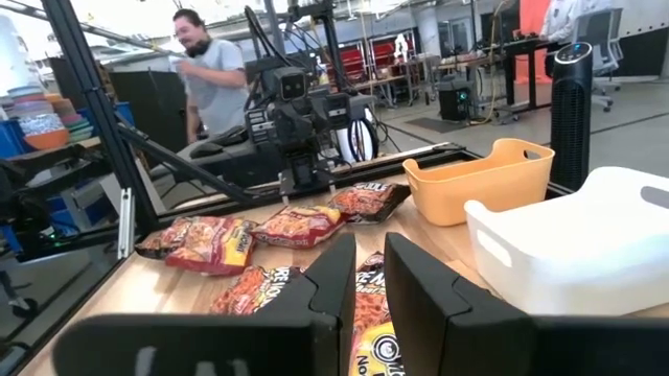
1. To get the packet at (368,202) over to the white bin at (535,251), would it have to move closer to the camera or farther from the camera?
closer
2. left or right: which way does the packet go to reach the white bin at (535,251)?
right
